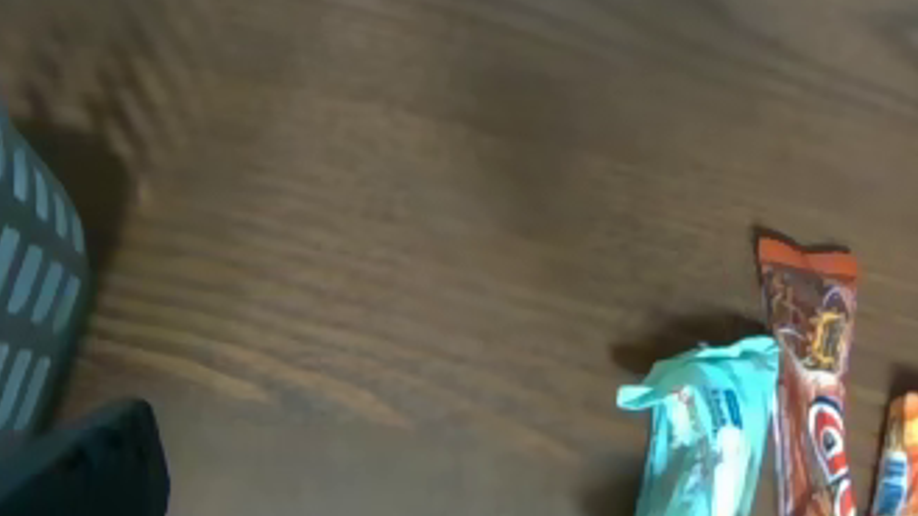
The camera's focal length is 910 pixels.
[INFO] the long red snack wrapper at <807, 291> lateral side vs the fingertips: right
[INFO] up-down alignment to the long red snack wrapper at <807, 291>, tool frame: down: 7.4 in
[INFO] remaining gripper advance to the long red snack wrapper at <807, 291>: 11.2 in
